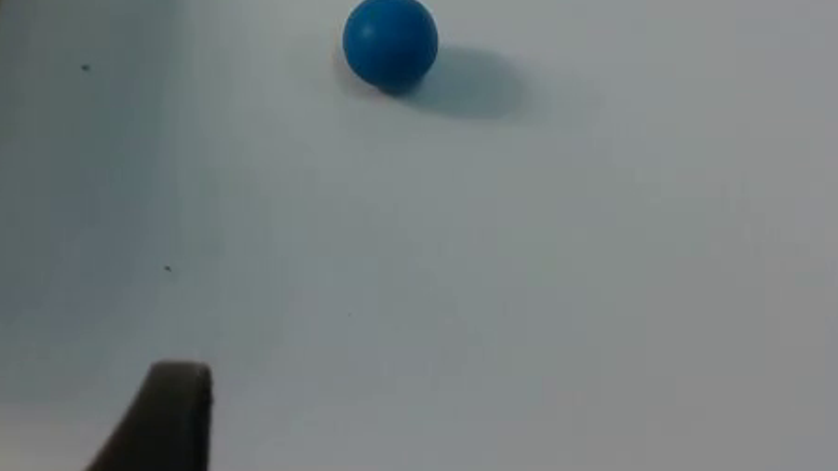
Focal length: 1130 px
Operator: open gripper how much for the blue ball? Use cm. Answer in JSON.
Robot: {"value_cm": 4.0}
Operator: Can you tell how far the blue ball is from the camera? Use cm. Answer in JSON.
Robot: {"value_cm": 48.1}
